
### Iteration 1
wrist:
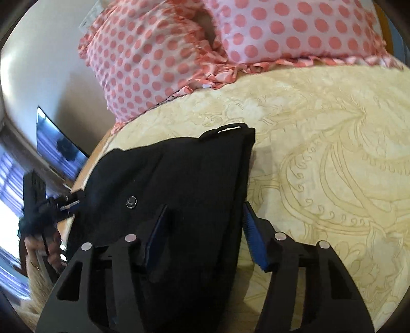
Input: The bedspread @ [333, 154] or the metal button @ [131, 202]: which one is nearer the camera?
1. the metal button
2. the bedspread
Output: 2.

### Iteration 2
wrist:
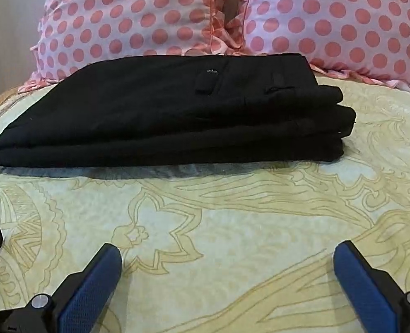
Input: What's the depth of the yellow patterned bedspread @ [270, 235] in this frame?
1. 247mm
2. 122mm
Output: 2.
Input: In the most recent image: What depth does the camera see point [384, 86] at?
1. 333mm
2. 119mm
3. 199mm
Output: 1.
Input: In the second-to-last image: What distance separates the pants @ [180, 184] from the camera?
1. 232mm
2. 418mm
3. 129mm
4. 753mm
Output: 3.
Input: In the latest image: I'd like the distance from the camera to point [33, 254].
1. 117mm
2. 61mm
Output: 1.
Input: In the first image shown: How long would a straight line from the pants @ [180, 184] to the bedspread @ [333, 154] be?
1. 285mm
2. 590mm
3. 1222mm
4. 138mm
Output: 4.
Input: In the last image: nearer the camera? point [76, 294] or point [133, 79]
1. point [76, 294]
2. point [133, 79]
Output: 1.
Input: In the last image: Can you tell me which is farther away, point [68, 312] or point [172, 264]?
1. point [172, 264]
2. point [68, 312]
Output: 1.
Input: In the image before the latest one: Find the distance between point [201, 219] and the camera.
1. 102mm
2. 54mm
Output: 1.
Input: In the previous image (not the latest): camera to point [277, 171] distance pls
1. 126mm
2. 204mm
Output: 1.
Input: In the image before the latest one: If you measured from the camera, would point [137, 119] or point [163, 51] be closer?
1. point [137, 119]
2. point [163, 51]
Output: 2.
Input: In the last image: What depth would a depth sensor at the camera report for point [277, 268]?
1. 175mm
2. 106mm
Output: 2.
